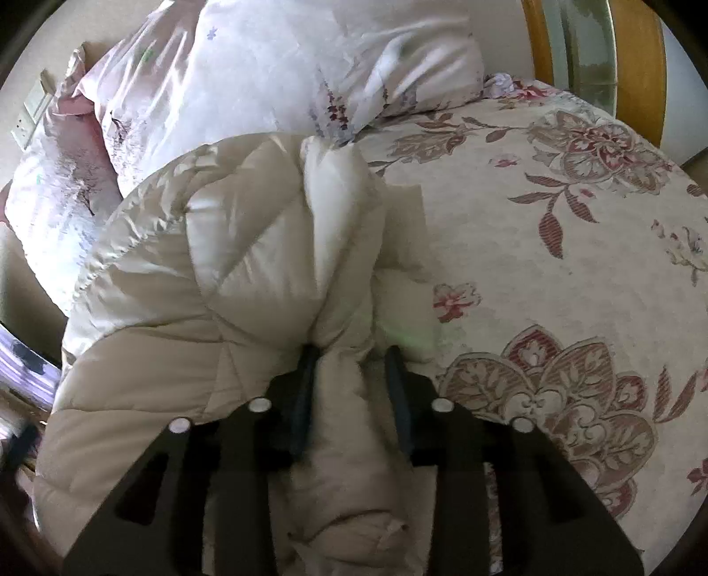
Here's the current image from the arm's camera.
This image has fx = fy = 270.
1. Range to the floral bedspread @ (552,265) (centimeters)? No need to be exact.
approx. 13 centimeters
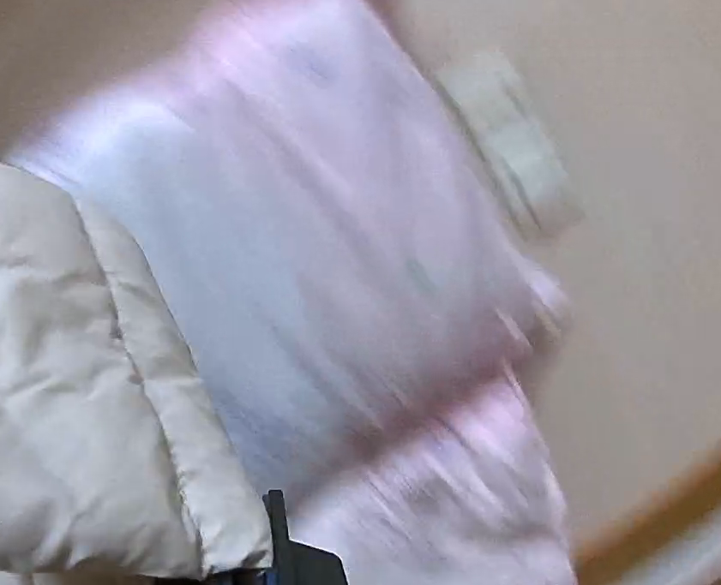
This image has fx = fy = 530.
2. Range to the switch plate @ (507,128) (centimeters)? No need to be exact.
approx. 53 centimeters
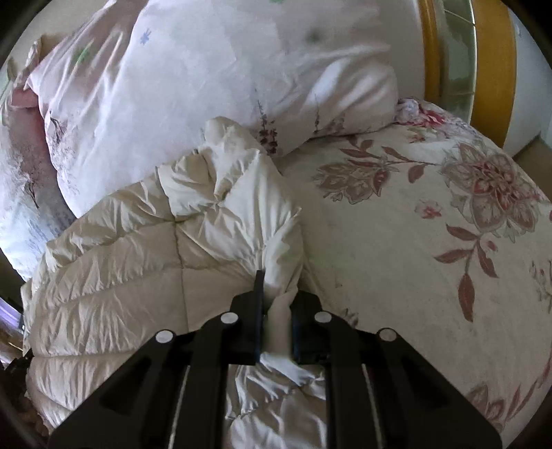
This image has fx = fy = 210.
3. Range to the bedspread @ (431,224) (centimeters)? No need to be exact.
approx. 15 centimeters
